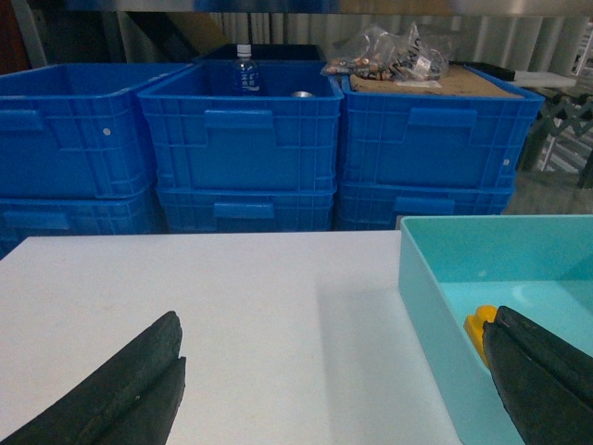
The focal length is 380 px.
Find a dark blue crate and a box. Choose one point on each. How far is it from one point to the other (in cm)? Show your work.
Dark blue crate: pixel (195, 212), depth ≈ 65.5 cm
Box: pixel (550, 283), depth ≈ 50.2 cm
Difference in the image plane ≈ 53.2 cm
Depth difference = 65.5 − 50.2 = 15.3 cm
Total distance = √(difference in the image plane² + depth difference²) = √(53.2² + 15.3²) = 55.4 cm
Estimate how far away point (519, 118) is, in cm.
60.0
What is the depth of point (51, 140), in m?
0.548
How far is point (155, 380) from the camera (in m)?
0.084
